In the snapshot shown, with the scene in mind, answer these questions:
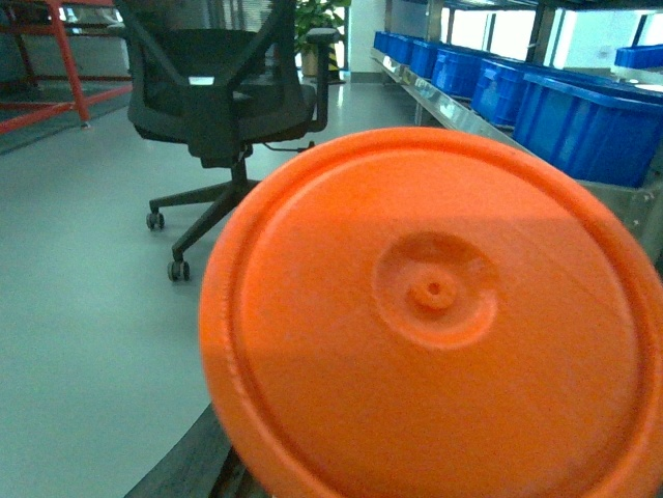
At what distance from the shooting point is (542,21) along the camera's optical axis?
2.312 metres

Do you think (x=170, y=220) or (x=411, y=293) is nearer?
(x=411, y=293)

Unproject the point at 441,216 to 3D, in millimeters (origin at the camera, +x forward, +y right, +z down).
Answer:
(70, 17, -7)

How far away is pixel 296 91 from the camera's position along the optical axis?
108.1 cm

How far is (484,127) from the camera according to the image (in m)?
1.212

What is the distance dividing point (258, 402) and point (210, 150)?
1056 mm

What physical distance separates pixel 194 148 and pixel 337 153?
3.477 ft

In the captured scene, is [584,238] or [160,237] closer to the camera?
[584,238]

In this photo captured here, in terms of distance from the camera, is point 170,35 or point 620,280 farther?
point 170,35

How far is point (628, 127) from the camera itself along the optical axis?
0.784 meters

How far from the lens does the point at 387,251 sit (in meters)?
0.070

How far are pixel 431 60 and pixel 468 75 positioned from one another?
47.4cm

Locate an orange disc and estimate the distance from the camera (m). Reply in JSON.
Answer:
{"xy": [435, 312], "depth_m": 0.068}

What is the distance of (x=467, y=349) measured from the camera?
0.067 metres

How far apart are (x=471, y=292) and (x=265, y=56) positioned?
3.626ft

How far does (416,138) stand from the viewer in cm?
7.2

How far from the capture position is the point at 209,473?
0.224ft

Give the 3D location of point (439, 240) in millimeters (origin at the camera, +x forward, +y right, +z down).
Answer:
(70, 17, -3)
